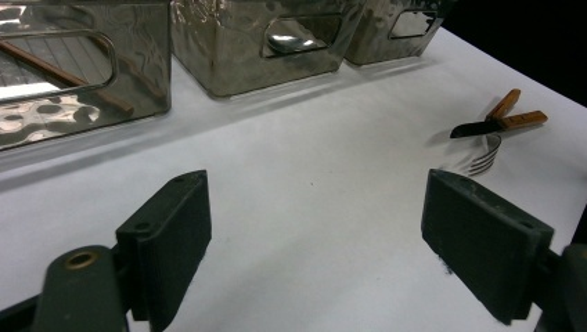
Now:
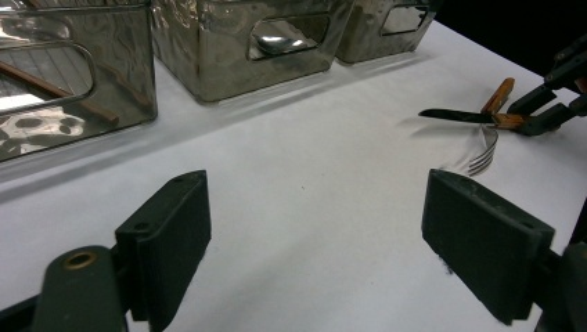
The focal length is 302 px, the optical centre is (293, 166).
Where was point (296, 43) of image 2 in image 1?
[307, 43]
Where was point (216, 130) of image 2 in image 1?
[227, 125]
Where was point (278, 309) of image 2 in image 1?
[287, 299]
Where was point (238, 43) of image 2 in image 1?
[252, 40]
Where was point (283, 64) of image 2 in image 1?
[293, 63]
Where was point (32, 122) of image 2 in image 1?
[53, 108]
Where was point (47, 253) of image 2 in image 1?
[64, 237]
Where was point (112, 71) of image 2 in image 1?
[131, 62]
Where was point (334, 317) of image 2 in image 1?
[340, 309]
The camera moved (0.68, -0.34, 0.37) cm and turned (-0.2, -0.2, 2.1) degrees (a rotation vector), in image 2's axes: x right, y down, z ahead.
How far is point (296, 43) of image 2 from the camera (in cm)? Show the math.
Same point in image 1: (307, 43)
Lens distortion: small
Corrected for the turn = (307, 43) rotated by (0.2, 0.2, -2.1) degrees = (304, 41)
Parallax in x = 304 - 296 = 8 px, too small to triangulate
Estimated depth ≈ 28.2 cm
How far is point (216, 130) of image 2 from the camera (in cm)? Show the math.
Same point in image 1: (227, 125)
Lens distortion: small
Corrected for the turn = (227, 125) rotated by (0.2, 0.2, -2.1) degrees = (227, 126)
Parallax in x = 227 - 216 = 11 px
Pixels from centre = 227 - 293 = -66 px
Depth = (focal length · move right - pixels from centre · move ahead) / parallax = (302 · 0.68 - (-66) · 0.37) / 11 = (205.36 - (-24.42)) / 11 = 229.78 / 11 = 20.9 cm
